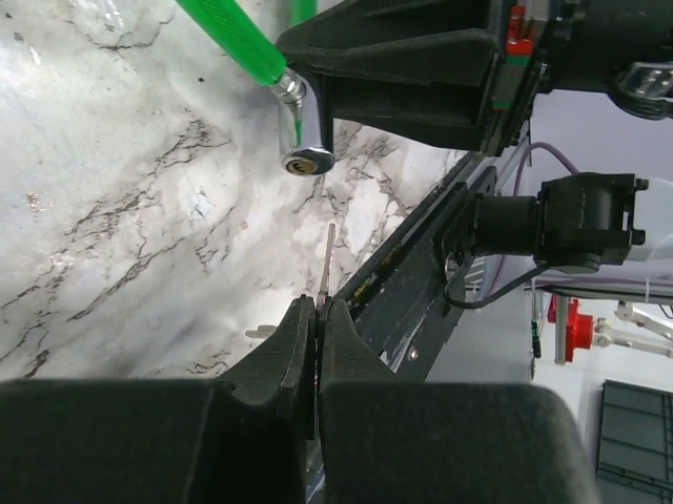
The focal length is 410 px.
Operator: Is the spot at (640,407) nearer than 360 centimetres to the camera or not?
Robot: Yes.
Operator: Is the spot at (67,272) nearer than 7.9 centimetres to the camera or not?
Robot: No.
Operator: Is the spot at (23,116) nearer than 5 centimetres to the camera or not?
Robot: No.
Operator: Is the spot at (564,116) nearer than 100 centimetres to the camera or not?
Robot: Yes.
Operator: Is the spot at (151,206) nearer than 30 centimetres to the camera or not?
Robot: Yes.
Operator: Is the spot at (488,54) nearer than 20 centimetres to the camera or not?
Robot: Yes.
